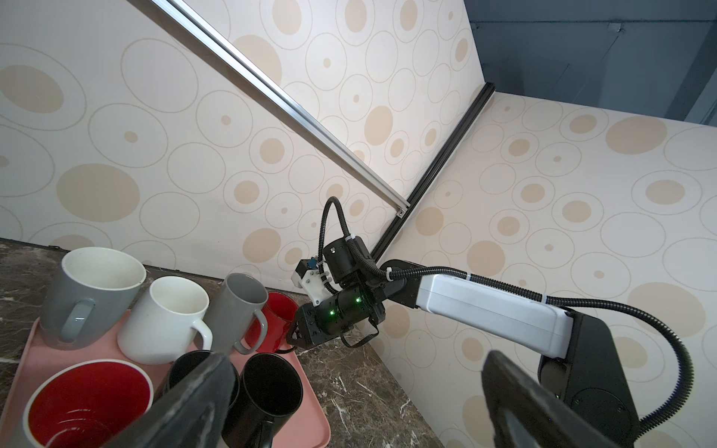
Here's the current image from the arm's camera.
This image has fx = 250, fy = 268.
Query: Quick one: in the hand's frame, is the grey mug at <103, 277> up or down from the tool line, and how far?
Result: down: 125 millimetres
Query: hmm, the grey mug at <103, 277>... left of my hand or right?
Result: left
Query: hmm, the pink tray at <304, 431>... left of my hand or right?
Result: left
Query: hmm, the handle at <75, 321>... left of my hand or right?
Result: left
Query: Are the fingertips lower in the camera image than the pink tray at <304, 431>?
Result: no
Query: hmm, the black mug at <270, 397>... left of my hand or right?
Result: left
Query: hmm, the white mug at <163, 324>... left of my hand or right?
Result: left
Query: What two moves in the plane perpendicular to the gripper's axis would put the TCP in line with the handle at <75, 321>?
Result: left: 294 millimetres, then down: 117 millimetres
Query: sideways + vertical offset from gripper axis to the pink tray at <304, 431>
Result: left: 82 millimetres, then down: 391 millimetres
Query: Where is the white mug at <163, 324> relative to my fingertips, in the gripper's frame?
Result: left: 259 millimetres, then down: 179 millimetres, then forward: 190 millimetres
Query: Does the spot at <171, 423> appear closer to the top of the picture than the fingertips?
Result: no
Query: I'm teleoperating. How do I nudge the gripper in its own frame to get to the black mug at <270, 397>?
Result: left: 124 millimetres, then down: 294 millimetres, then forward: 165 millimetres
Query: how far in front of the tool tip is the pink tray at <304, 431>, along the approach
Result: 169 millimetres
